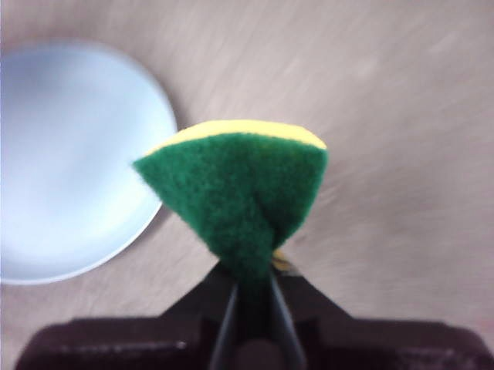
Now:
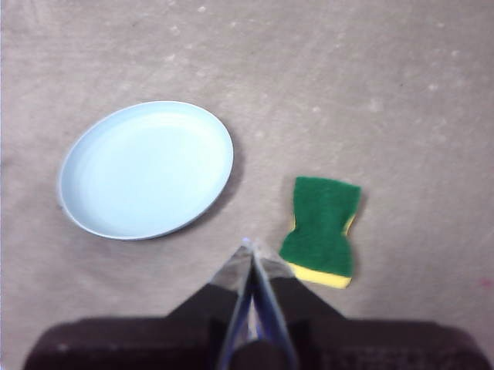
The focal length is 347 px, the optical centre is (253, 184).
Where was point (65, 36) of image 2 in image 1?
out of view
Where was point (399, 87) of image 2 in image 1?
[398, 40]
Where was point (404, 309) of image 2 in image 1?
hidden
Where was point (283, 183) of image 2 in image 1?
hidden
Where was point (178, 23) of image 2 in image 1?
out of view
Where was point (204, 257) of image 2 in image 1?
[142, 293]
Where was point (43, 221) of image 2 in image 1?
out of view
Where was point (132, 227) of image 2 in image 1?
[35, 257]
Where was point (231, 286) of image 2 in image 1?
on the gripper
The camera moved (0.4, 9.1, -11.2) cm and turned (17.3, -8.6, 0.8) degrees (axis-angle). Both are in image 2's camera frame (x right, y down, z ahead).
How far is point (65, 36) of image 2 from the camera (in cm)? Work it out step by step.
In image 1: out of view, so can't triangulate
Depth by eye ≈ 60.7 cm
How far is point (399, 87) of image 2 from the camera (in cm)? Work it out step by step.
In image 1: (398, 40)
Lens distortion: small
Without the rotation = (398, 40) rotated by (-17.3, 8.6, -0.8) degrees = (448, 144)
Shift in y = 144 - 87 = 57 px
Pixels from centre = 144 - 184 = -40 px
Depth = (focal length · move down - pixels from centre · move ahead) / shift = (347 · 9.1 - (-40) · (-11.2)) / 57 = (3157.7 - 448) / 57 = 2709.7 / 57 = 47.5 cm
